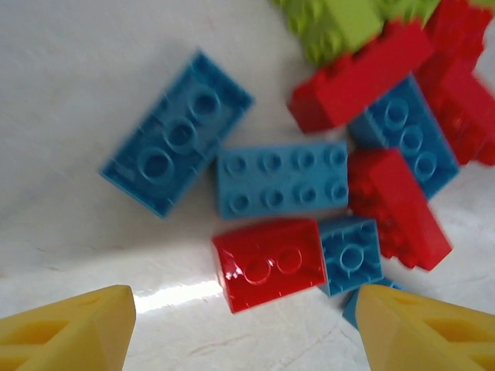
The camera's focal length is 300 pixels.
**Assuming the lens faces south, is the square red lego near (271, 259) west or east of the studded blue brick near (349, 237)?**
East

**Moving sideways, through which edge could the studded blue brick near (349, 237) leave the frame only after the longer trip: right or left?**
Left

